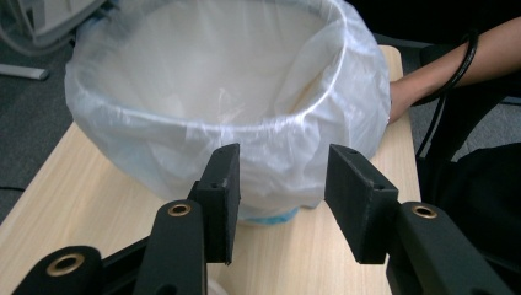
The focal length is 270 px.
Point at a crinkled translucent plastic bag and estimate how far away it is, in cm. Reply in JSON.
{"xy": [199, 75], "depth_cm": 33.7}
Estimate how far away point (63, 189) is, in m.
0.419
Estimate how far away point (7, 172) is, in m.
1.239
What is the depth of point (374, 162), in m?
0.417
